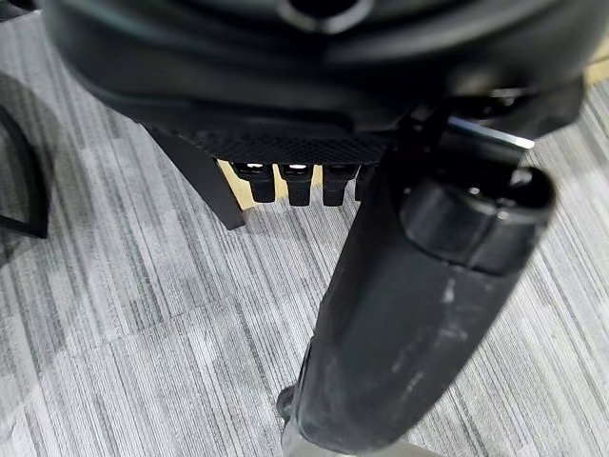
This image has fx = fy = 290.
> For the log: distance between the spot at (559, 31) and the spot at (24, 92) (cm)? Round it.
92 cm
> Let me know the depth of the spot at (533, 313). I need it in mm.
622 mm
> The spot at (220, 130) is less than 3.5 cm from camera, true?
no
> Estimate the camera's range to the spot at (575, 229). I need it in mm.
669 mm
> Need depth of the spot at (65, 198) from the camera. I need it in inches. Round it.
23 in
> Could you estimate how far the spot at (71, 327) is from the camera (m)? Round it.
0.54 m
